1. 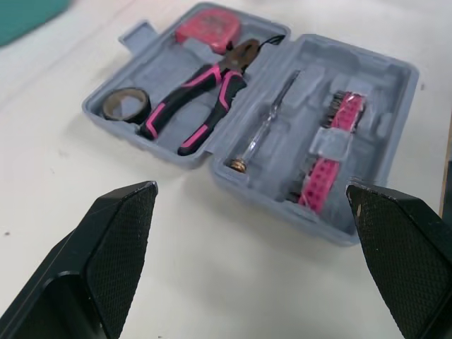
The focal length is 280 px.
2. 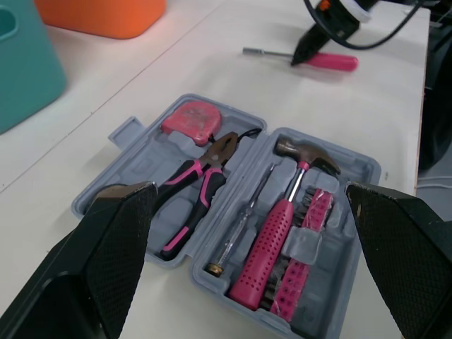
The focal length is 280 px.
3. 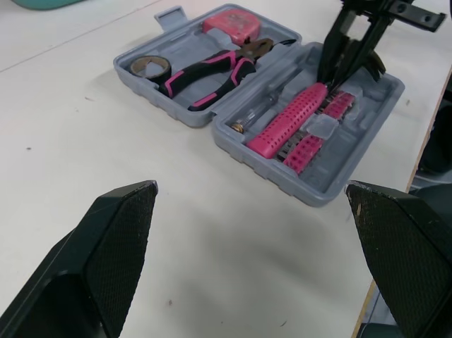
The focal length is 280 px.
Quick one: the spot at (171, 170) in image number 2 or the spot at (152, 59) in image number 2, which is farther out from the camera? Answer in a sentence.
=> Depth comparison of the spot at (152, 59) in image number 2 and the spot at (171, 170) in image number 2: the farther is the spot at (152, 59) in image number 2.
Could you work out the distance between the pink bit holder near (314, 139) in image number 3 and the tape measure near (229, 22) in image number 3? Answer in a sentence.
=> Measured point to point, the pink bit holder near (314, 139) in image number 3 and the tape measure near (229, 22) in image number 3 are 19.7 cm apart.
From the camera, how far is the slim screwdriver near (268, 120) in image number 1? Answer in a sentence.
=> The z-distance from the camera to the slim screwdriver near (268, 120) in image number 1 is 23.7 cm.
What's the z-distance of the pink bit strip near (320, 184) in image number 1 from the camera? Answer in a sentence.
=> Relative to the camera, the pink bit strip near (320, 184) in image number 1 sits at a depth of 20.1 cm.
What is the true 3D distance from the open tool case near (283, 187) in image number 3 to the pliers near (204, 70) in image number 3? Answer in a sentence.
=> The segment joining the open tool case near (283, 187) in image number 3 and the pliers near (204, 70) in image number 3 has a length of 15.4 cm.
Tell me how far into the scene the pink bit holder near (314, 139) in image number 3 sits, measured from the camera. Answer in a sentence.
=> The depth at the pink bit holder near (314, 139) in image number 3 is 24.4 cm.
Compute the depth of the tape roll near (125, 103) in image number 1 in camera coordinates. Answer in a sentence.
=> The camera is separated from the tape roll near (125, 103) in image number 1 by 25.0 cm.
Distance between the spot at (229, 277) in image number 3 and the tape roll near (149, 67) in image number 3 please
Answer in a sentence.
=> The spot at (229, 277) in image number 3 and the tape roll near (149, 67) in image number 3 are 22.4 cm apart.
